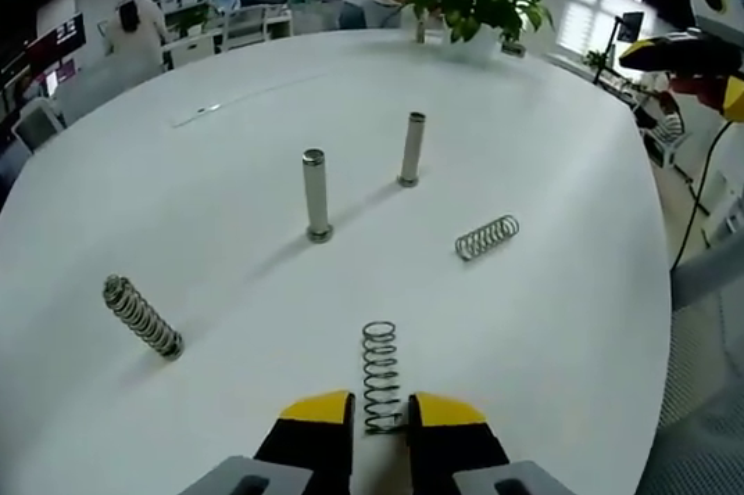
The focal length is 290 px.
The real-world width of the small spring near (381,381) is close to 0.6 inches.
